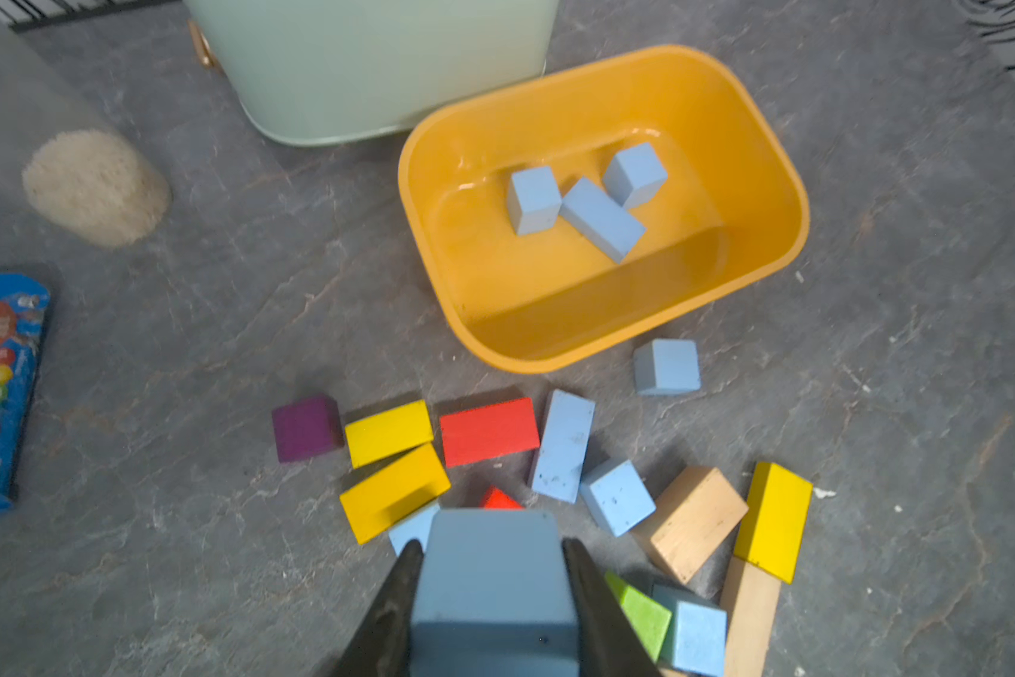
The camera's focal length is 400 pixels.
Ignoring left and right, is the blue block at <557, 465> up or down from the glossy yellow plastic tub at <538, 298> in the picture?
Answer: down
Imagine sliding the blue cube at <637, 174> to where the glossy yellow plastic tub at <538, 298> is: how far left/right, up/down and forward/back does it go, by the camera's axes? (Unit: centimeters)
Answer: left: 7.1 cm / down: 8.4 cm / back: 0.0 cm
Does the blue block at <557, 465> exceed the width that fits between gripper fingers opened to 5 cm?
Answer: no
